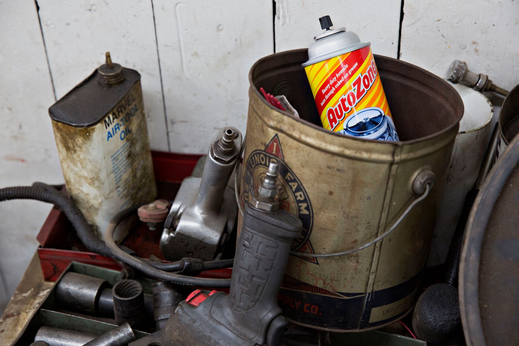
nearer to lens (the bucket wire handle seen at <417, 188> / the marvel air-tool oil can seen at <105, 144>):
the bucket wire handle
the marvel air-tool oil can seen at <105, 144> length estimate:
29 cm
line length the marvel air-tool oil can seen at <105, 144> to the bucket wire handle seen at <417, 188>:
49 cm
